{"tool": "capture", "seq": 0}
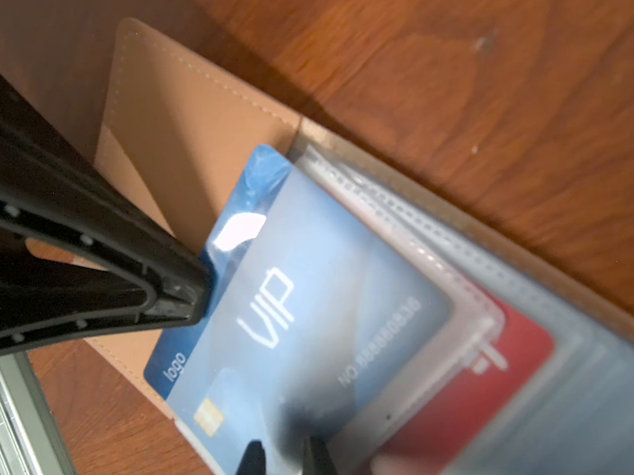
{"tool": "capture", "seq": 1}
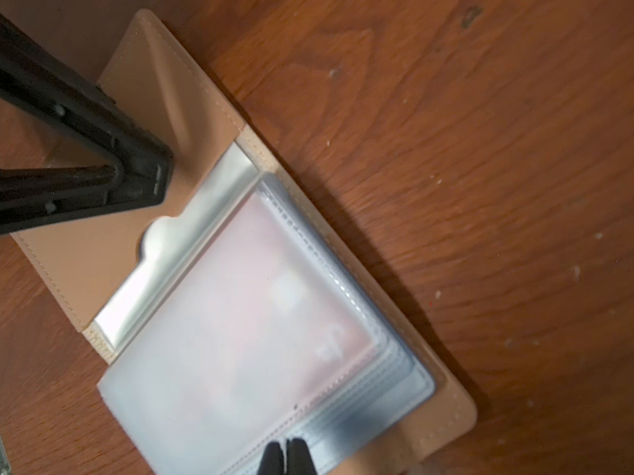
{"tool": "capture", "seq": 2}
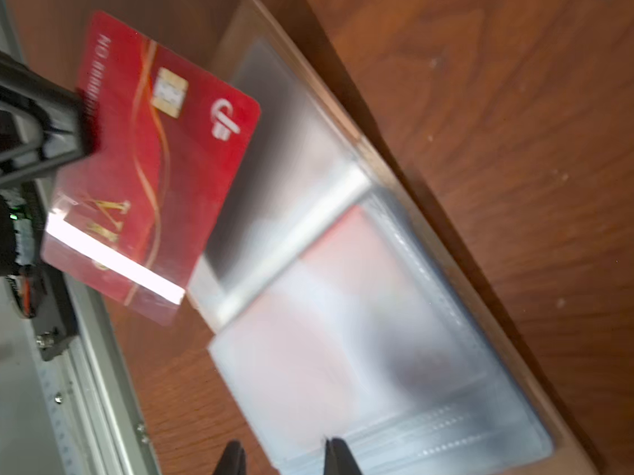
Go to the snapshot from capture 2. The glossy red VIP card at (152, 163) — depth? The depth is 12.1 cm.
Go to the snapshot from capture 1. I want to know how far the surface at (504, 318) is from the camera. I'd say 9.5 cm.
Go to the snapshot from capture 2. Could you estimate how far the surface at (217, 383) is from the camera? About 16.4 cm from the camera.
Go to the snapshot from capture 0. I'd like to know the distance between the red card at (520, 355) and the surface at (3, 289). Best guess: 13.6 cm.
